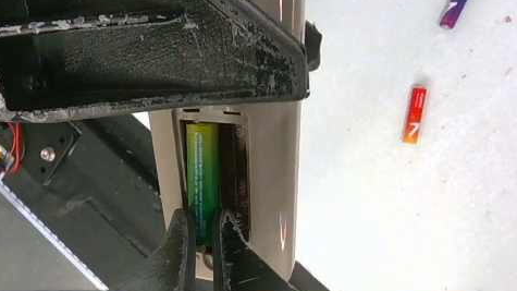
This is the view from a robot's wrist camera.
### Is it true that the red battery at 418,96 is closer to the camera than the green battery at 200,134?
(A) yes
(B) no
(B) no

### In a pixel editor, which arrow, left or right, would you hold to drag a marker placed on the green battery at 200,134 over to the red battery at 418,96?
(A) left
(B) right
(B) right

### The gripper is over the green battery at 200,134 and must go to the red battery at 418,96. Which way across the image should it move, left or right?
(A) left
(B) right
(B) right

